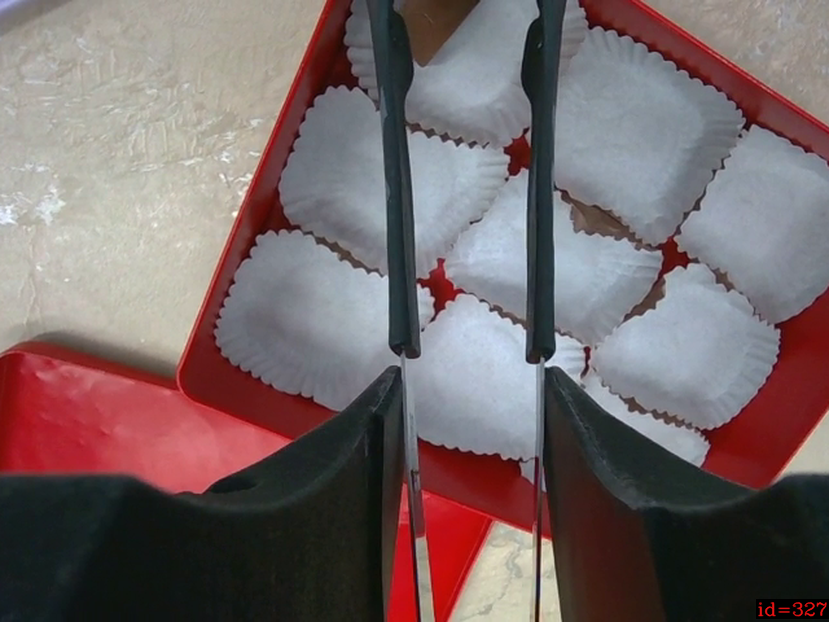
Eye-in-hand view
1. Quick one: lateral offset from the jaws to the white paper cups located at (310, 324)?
0.079 m to the left
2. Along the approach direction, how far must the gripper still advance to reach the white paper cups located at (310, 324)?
0.083 m
